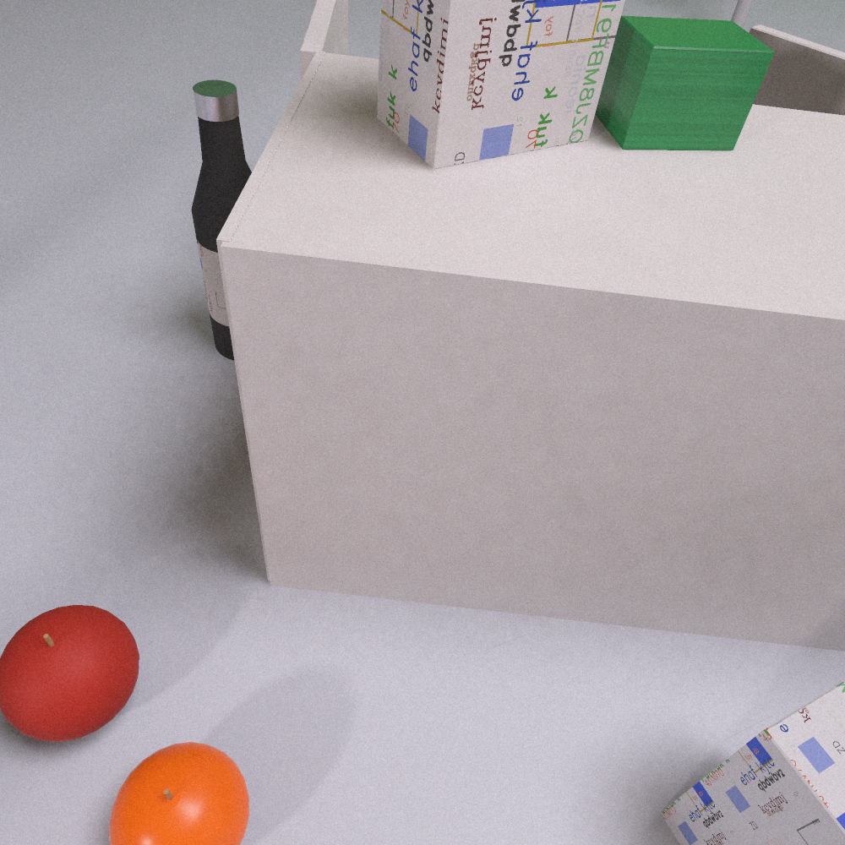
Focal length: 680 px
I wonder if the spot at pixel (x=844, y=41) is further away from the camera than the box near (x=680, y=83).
Yes.
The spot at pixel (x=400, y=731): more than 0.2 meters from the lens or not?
Yes.
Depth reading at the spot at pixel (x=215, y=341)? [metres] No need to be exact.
The camera is 0.63 meters from the spot at pixel (x=215, y=341).
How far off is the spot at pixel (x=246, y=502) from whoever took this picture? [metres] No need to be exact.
It's roughly 0.52 meters from the lens.
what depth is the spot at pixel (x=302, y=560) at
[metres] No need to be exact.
Depth: 0.45 meters.
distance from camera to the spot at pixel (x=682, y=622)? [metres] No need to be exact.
I'd estimate 0.47 meters.
